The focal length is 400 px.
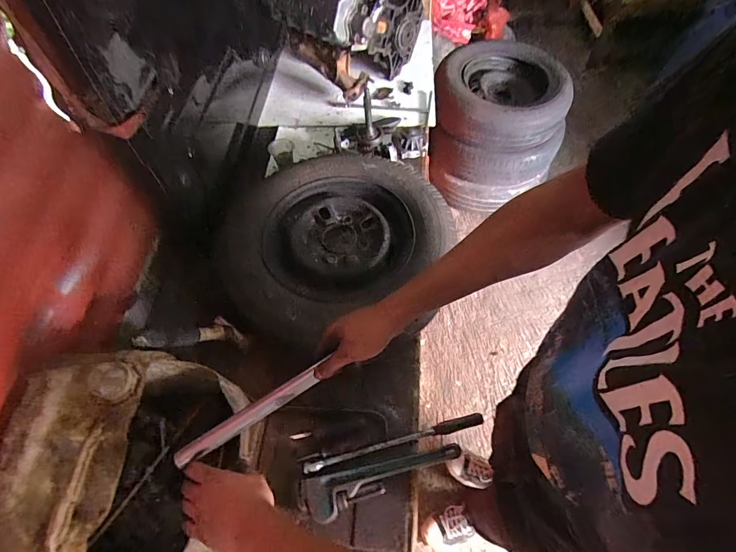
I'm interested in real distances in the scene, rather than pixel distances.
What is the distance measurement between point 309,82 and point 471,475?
137.4 centimetres

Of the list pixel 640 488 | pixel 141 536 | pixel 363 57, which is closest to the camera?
pixel 640 488

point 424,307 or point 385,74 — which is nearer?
point 424,307

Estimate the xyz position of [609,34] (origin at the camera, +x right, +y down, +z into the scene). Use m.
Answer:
(1.295, -1.295, 2.136)

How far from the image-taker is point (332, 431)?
2.522 feet

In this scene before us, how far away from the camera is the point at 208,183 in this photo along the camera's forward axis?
87.5 cm

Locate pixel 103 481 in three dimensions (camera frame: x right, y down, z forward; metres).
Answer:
(-0.336, 0.262, 0.506)

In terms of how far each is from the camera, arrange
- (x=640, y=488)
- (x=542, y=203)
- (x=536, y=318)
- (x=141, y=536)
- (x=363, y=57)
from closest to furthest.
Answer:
(x=640, y=488)
(x=542, y=203)
(x=141, y=536)
(x=363, y=57)
(x=536, y=318)

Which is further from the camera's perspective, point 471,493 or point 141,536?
point 471,493

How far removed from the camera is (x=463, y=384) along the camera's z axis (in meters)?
1.460

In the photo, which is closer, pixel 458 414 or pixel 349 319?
pixel 349 319

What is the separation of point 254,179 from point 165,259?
0.899 feet

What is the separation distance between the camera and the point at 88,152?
68.5 cm

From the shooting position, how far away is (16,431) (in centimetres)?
49.8

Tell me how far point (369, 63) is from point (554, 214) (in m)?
0.968

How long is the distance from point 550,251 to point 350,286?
19.14 inches

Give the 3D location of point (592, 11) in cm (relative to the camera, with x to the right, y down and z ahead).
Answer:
(116.5, -137.1, 206.3)

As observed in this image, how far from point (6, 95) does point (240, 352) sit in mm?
557

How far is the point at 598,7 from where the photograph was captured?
2064mm

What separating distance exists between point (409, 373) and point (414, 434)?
0.121m

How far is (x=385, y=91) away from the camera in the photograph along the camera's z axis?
1.293 meters

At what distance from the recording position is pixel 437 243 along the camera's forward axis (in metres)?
0.923

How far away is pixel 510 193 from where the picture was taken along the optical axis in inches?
66.98
